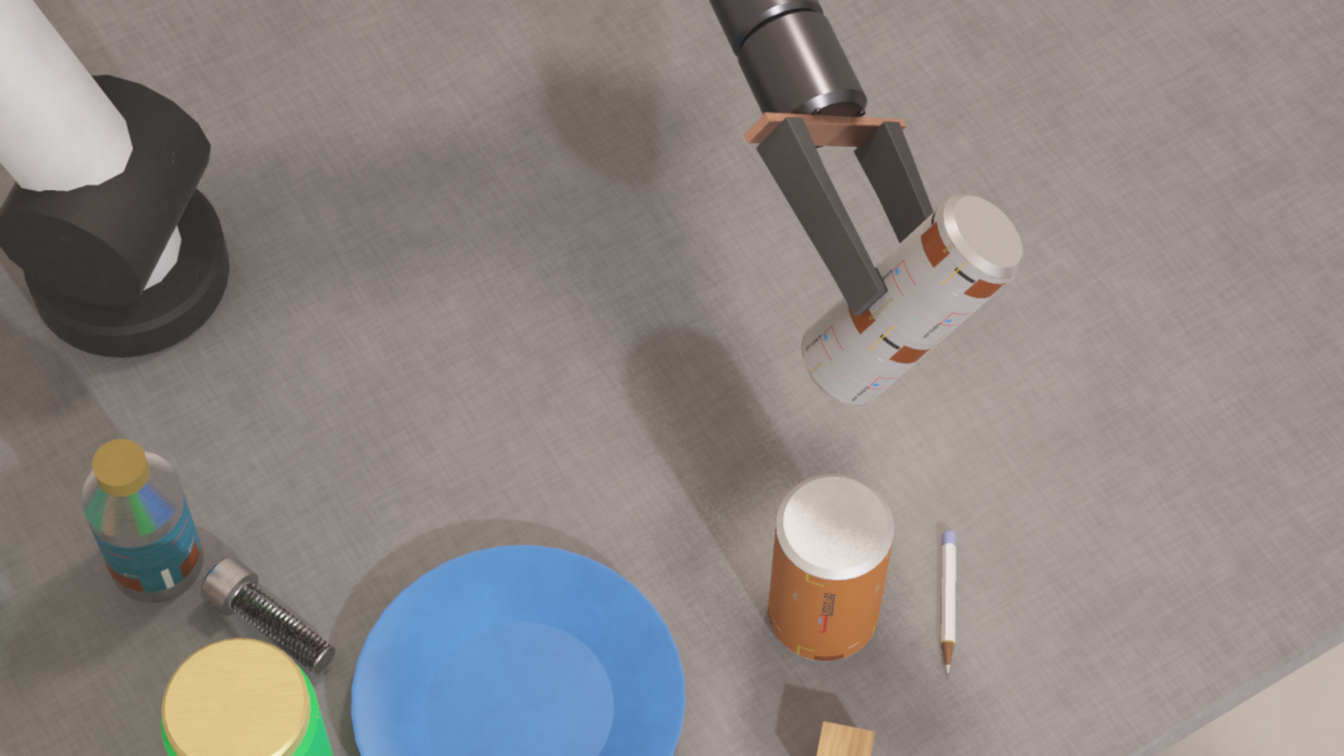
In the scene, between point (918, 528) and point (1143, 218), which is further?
point (1143, 218)

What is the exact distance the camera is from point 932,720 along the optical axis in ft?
4.990

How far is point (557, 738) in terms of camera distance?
1.509 meters

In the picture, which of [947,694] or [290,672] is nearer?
[290,672]

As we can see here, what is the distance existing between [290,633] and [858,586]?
337mm

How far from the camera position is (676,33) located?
1.767 meters

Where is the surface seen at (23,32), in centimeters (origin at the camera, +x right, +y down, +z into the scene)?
(-36.3, -19.4, 145.4)

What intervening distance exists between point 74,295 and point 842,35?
54.3 centimetres

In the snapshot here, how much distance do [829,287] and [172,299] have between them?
0.416m

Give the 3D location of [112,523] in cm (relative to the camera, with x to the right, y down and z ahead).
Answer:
(-31.7, 8.3, 147.4)

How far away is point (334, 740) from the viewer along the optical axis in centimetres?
151.2

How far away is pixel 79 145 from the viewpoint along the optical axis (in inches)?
59.44

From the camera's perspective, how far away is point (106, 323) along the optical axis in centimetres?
160.9

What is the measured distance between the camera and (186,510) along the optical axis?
1.512 metres

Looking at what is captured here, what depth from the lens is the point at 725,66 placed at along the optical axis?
1753 millimetres

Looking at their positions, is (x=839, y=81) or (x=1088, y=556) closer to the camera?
(x=839, y=81)

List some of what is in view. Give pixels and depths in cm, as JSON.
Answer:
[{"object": "bottle", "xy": [141, 522], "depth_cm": 147.5}]

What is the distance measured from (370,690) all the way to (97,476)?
20.1 cm
